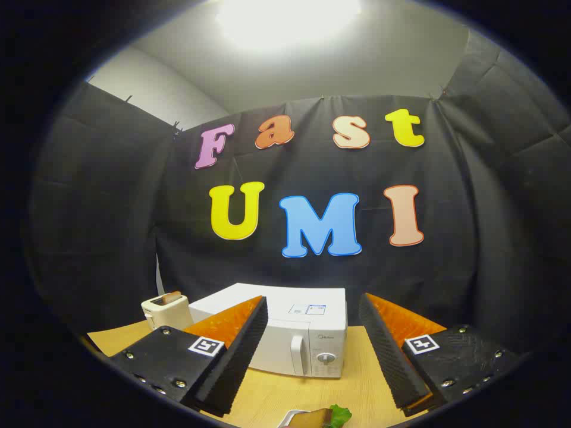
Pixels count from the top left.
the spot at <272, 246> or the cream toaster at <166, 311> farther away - the spot at <272, 246>
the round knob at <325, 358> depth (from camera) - 29.6 centimetres
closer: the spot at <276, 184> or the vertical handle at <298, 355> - the vertical handle at <298, 355>
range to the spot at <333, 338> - 29.8 centimetres
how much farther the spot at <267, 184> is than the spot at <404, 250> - 24.6 centimetres
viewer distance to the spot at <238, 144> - 100.9 centimetres
